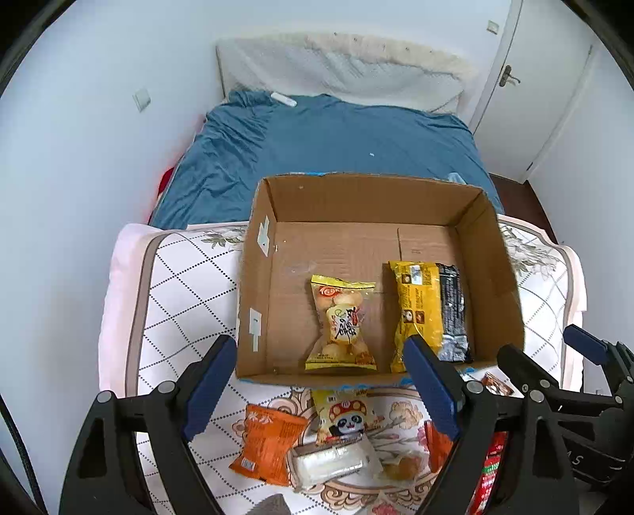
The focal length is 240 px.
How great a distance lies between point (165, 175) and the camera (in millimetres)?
864

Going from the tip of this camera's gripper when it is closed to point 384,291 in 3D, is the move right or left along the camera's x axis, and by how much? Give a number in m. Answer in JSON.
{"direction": "right", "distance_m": 0.098}

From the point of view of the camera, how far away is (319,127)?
1.04m

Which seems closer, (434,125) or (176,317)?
(176,317)

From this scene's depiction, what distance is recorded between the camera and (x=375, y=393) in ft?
0.97

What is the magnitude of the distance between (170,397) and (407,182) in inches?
14.01

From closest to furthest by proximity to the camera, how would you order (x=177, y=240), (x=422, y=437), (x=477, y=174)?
(x=422, y=437)
(x=177, y=240)
(x=477, y=174)

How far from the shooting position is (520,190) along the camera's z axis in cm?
156.4

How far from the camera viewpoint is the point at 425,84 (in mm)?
996

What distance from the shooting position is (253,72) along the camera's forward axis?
1.04 meters

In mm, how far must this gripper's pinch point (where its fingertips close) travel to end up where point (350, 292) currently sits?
203

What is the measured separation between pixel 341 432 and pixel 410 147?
1123 mm

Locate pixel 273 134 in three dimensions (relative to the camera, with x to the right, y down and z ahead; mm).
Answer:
(-211, -671, 1037)

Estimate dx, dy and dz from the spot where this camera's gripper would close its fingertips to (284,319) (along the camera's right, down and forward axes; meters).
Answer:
(-0.045, 0.029, 0.204)

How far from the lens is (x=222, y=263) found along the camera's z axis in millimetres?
355

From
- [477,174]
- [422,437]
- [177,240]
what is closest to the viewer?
[422,437]

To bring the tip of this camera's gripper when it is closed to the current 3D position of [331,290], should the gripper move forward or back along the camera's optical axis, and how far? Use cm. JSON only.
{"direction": "forward", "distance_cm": 19.4}

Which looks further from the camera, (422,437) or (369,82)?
(369,82)

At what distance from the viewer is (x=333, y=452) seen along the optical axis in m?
0.26

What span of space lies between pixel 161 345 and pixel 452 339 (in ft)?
1.38

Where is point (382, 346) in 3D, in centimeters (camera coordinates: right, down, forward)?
(8.8, 9.8, 31.0)

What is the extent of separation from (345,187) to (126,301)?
0.42 meters

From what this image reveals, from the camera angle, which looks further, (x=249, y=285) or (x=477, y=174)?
(x=477, y=174)

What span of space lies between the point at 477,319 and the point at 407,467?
233mm

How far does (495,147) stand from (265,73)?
175.0 centimetres

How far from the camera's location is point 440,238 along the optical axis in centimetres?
36.6

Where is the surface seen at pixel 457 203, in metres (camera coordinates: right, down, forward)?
(0.220, -0.108, 0.327)
